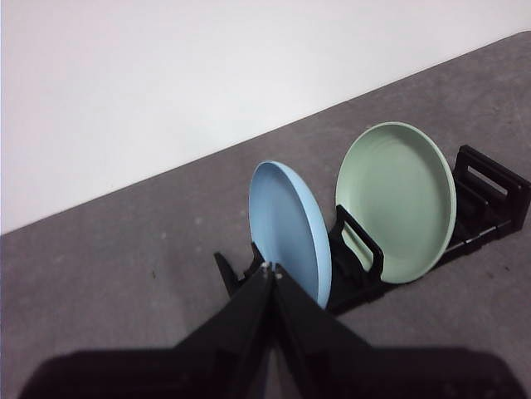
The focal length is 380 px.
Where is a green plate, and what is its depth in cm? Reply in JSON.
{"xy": [395, 187], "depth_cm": 50.3}
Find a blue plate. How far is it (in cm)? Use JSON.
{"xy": [288, 229], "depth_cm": 47.6}
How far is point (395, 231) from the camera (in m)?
0.499
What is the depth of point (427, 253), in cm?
45.4
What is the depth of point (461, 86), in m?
0.812
